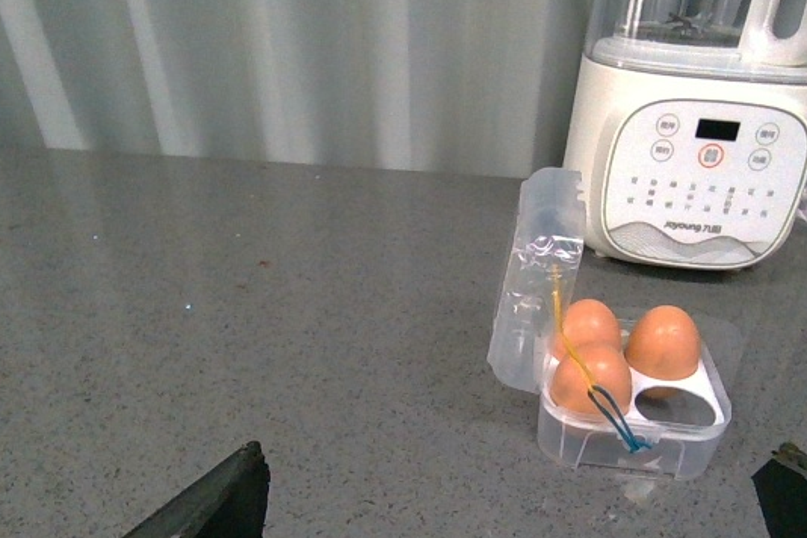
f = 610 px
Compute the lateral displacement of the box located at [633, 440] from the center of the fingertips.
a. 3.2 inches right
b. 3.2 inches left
a
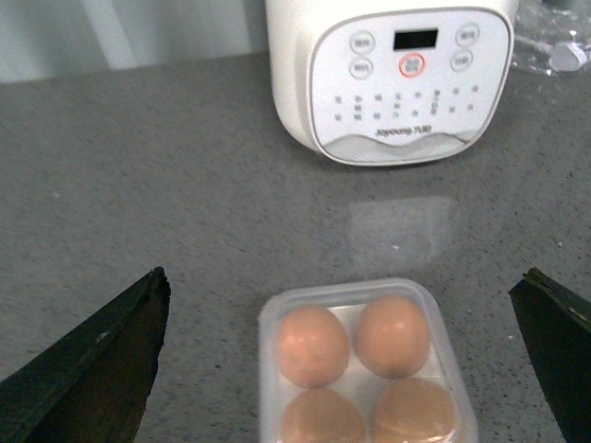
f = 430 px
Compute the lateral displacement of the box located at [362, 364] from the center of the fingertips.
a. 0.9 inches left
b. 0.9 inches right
b
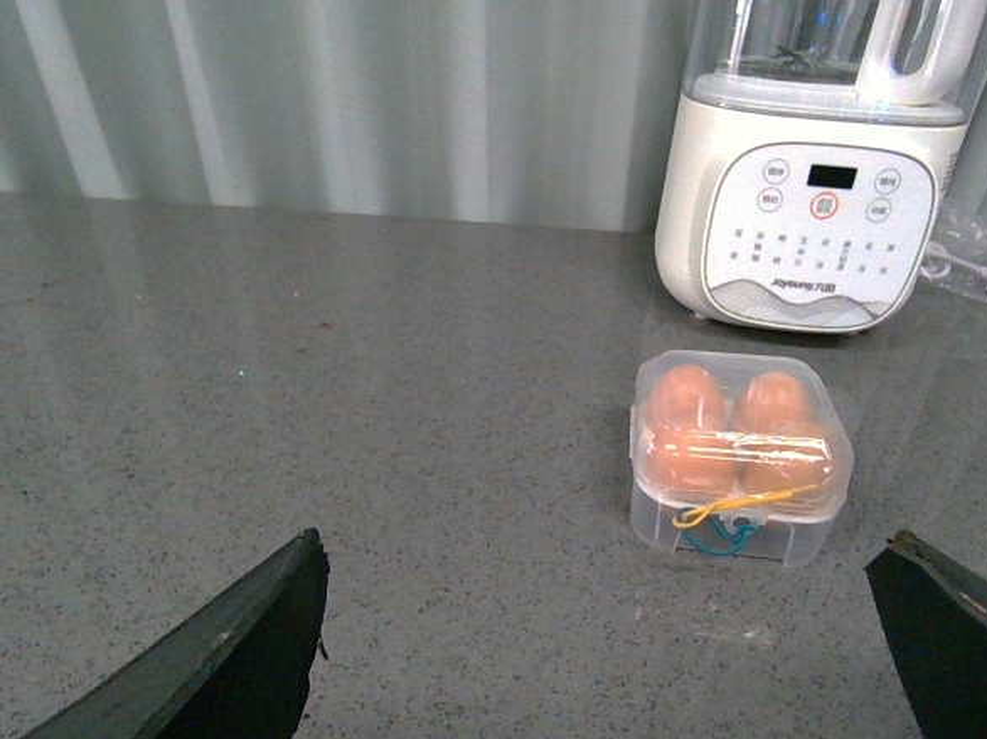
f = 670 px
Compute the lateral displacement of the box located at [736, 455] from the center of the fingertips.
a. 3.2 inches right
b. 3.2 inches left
a
